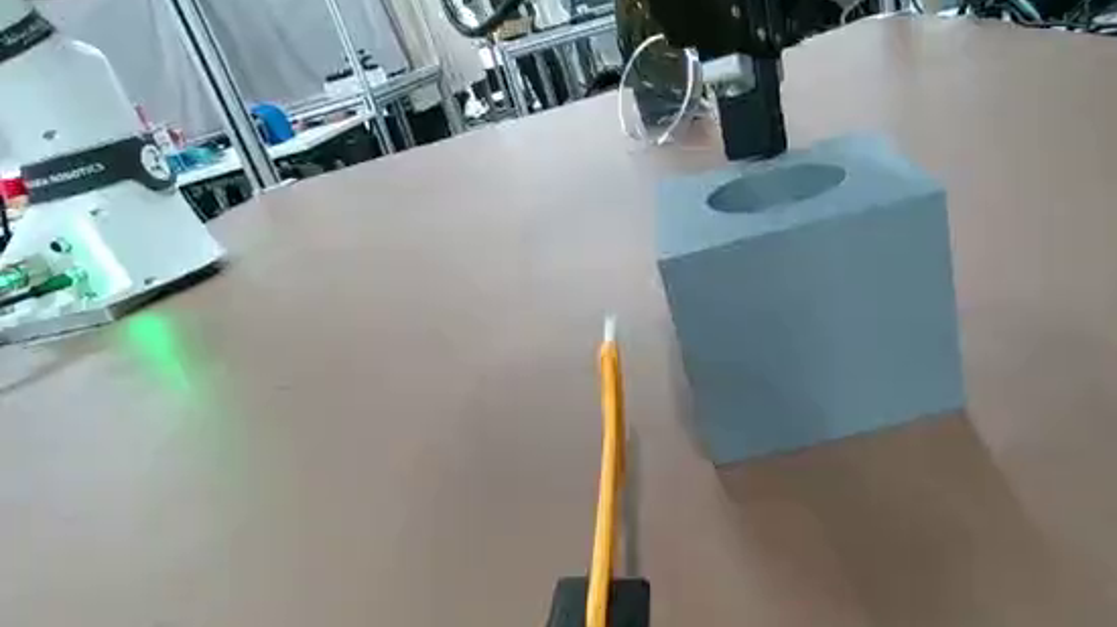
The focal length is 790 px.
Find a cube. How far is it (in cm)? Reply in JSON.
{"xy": [805, 260], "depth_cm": 24.0}
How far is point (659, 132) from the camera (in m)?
0.875
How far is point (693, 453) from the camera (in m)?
0.289
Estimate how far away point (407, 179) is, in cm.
108.4
